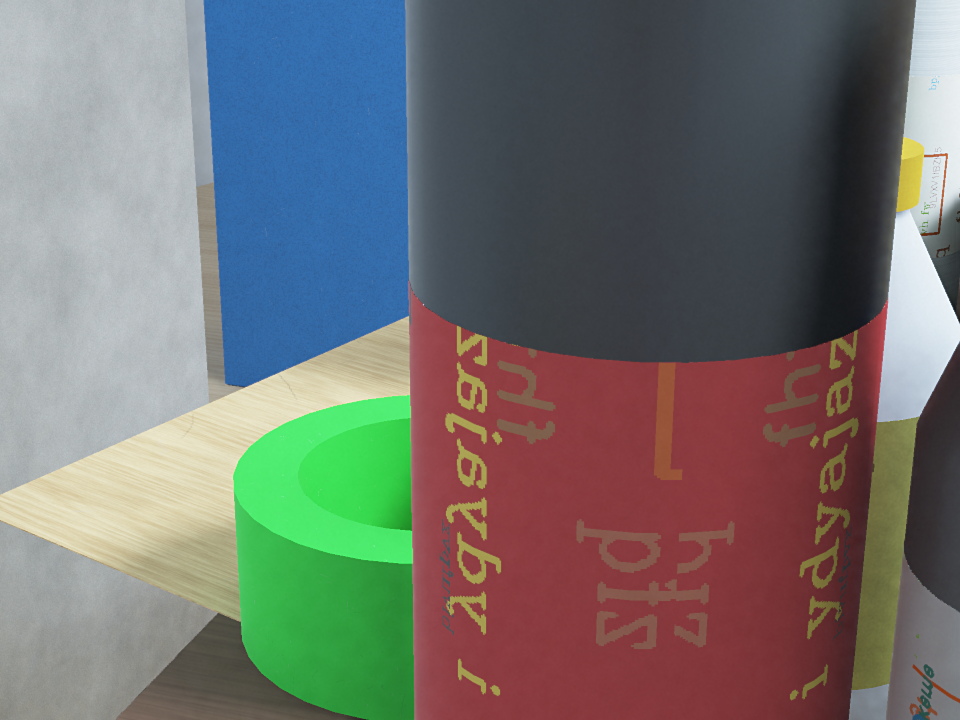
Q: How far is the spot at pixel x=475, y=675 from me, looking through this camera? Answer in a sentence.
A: Relative to the camera, the spot at pixel x=475, y=675 sits at a depth of 31.4 cm.
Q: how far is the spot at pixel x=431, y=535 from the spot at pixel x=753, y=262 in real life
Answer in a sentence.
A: As the crow flies, the spot at pixel x=753, y=262 to the spot at pixel x=431, y=535 is 8.4 cm.
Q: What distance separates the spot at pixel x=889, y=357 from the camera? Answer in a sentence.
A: The range from the camera to the spot at pixel x=889, y=357 is 41.0 cm.
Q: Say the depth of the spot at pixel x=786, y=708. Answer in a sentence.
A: The depth at the spot at pixel x=786, y=708 is 31.0 cm.
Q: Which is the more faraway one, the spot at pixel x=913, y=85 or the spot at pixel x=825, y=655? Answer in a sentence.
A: Of the spot at pixel x=913, y=85 and the spot at pixel x=825, y=655, the more remote from the camera is the spot at pixel x=913, y=85.
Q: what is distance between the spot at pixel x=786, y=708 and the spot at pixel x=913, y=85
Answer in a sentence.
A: The 3D distance between the spot at pixel x=786, y=708 and the spot at pixel x=913, y=85 comes to 41.3 cm.
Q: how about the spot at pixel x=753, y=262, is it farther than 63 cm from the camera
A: no
